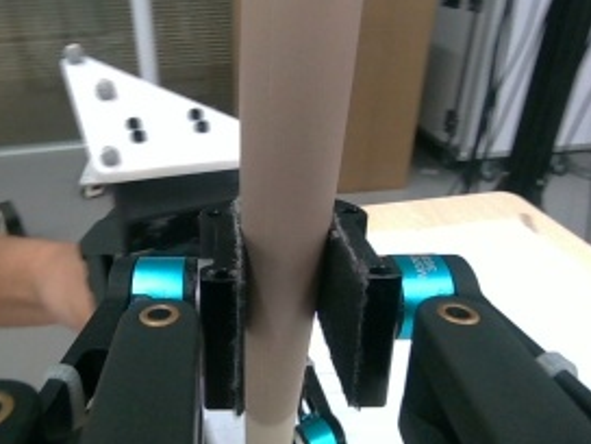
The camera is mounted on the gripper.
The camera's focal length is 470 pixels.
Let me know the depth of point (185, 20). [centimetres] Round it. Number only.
221

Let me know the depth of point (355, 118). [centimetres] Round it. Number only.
192

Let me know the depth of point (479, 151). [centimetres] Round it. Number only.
136

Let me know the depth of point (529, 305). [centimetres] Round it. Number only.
50

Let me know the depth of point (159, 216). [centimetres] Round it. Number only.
18

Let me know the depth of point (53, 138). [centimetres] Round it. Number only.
242

